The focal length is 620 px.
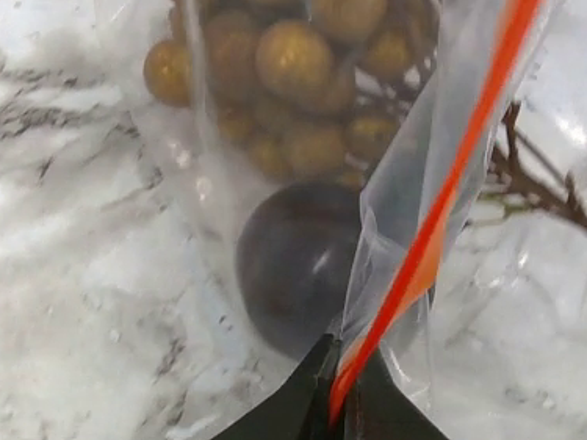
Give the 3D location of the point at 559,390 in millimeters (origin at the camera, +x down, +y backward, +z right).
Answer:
(80, -272, 126)

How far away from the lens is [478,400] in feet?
0.85

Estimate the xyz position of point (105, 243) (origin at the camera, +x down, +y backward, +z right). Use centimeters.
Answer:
(0.9, -24.0, -6.9)

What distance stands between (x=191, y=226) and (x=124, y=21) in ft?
0.29

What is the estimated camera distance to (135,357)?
231mm

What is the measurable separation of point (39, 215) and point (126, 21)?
0.288 ft

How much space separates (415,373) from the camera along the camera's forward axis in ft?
0.83

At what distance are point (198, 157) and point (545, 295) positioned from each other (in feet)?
0.57

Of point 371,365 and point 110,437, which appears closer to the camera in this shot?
point 371,365

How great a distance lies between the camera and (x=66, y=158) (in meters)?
0.24

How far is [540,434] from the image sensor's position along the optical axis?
0.864 feet

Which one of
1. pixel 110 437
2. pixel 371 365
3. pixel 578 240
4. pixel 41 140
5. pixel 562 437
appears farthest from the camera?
pixel 578 240

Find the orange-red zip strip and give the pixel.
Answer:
[486,93]

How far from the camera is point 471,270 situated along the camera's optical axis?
0.28m

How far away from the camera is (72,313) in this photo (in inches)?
9.06

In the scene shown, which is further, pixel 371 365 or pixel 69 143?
pixel 69 143

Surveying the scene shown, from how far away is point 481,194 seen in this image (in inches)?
11.42
